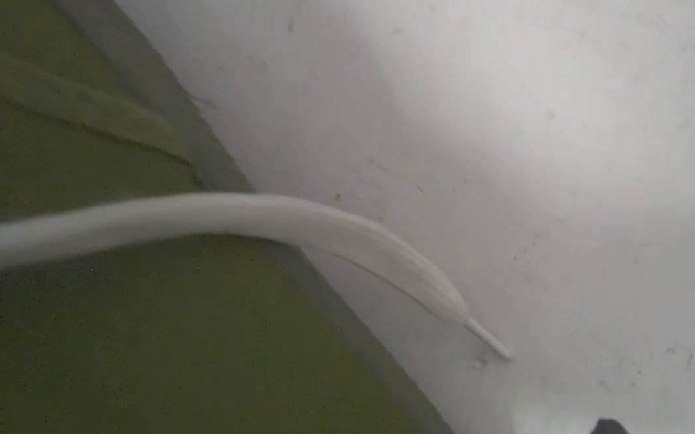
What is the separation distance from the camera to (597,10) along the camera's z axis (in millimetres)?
100

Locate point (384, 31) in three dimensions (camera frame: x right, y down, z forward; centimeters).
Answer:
(1.0, -4.4, 11.0)

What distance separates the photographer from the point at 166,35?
0.122 meters

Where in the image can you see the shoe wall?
(46, 365)

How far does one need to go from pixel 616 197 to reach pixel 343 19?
0.081 meters

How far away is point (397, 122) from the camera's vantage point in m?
0.112

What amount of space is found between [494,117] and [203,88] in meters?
0.077

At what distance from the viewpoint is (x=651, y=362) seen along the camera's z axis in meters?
0.104

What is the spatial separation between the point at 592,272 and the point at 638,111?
40 millimetres

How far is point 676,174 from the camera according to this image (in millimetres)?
99

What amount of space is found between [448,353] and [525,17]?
0.084m

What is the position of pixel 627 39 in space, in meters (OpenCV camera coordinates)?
(0.070, -0.041, 0.099)

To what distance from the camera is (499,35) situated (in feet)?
0.344

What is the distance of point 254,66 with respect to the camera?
0.386 ft

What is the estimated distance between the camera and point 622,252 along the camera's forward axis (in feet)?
0.338
